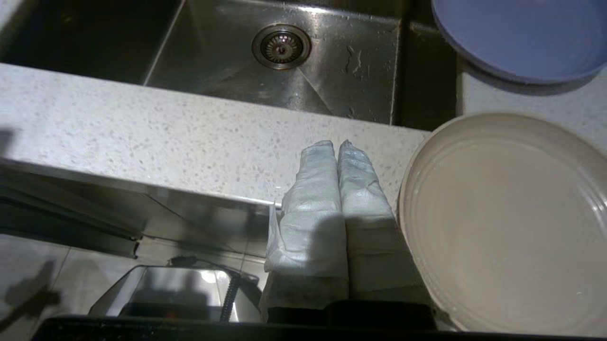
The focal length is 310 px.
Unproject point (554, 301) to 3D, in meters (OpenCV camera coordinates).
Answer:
(0.198, 0.102, 0.241)

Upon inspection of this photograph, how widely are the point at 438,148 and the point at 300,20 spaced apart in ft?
1.59

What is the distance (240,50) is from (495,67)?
471 millimetres

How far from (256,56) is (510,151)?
48.4 cm

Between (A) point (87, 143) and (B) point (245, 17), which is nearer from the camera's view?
(A) point (87, 143)

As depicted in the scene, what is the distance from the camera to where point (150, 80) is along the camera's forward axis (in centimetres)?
58.3

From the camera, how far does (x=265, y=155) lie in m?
0.29

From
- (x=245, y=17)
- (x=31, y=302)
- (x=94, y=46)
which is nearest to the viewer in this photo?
(x=94, y=46)

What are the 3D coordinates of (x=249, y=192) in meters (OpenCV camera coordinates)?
(-0.051, 0.017, 0.276)

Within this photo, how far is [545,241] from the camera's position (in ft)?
0.88

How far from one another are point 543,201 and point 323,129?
0.21m

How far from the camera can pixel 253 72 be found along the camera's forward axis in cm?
59.8

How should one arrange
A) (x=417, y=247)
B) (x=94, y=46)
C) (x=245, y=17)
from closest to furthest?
(x=417, y=247)
(x=94, y=46)
(x=245, y=17)

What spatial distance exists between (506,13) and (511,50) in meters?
0.06

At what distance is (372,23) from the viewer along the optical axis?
643 mm

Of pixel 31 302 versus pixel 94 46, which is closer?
pixel 94 46

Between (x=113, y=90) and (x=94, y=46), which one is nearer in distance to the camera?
(x=113, y=90)

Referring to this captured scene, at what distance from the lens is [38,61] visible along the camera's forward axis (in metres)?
0.39

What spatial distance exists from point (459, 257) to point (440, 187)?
0.06m

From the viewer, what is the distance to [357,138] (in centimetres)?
29.8

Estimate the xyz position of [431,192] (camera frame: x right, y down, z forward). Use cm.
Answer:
(11.7, 1.8, 28.3)

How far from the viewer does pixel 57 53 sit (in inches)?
16.24

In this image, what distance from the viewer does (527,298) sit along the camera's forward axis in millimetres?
246
